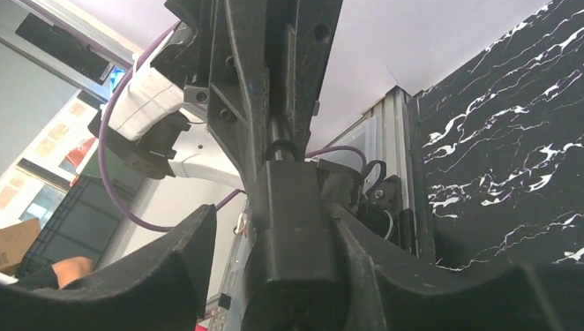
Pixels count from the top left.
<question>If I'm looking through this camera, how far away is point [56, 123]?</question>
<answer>2754mm</answer>
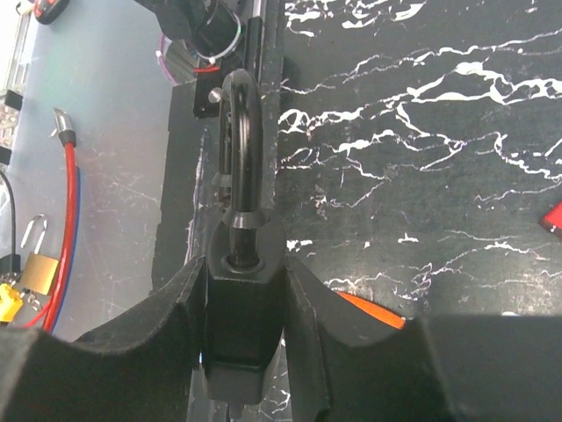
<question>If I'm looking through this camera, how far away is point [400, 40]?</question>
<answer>381mm</answer>
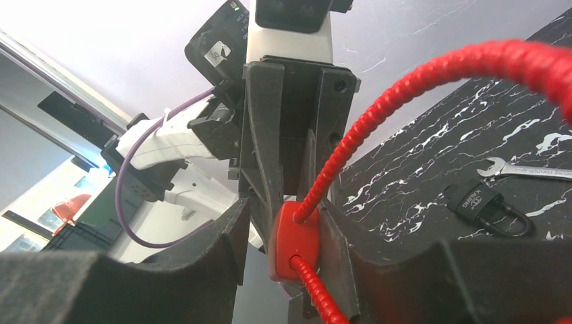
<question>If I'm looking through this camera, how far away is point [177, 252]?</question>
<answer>77mm</answer>
